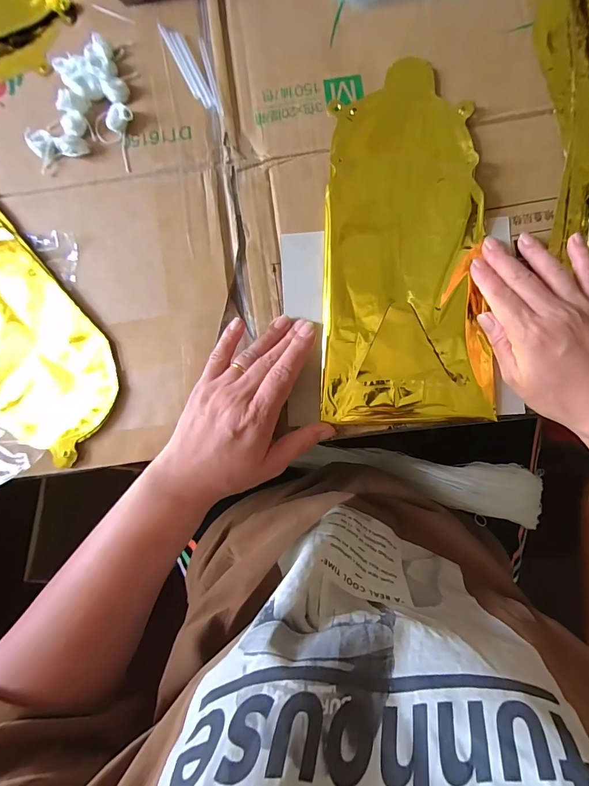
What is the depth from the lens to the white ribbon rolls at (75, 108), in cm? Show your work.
Opposite edges: (97, 33), (42, 173)
Physical size across the line of sight ≈ 13.3 cm
Size in pixels = √((97 − 42)² + (173 − 33)²) = 150 px
Focal length ≈ 370 px
Distance = focal length × physical size / size in pixels = 370 × 13.3 / 150 = 32.8 cm
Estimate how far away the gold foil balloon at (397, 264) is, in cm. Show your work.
Opposite edges: (408, 58), (408, 424)
Physical size across the line of sight ≈ 30.5 cm
Size in pixels = 424 − 58 = 366 px
Distance = focal length × physical size / size in pixels = 370 × 30.5 / 366 = 30.8 cm
